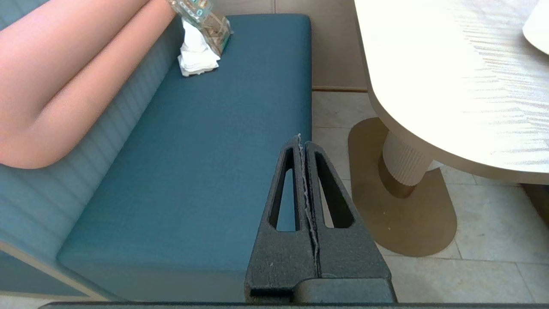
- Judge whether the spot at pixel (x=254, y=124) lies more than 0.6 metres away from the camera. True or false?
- true
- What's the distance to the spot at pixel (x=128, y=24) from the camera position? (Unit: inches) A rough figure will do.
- about 30 inches
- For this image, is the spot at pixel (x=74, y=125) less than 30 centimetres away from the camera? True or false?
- false
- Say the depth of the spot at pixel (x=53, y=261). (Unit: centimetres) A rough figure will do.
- about 62 centimetres
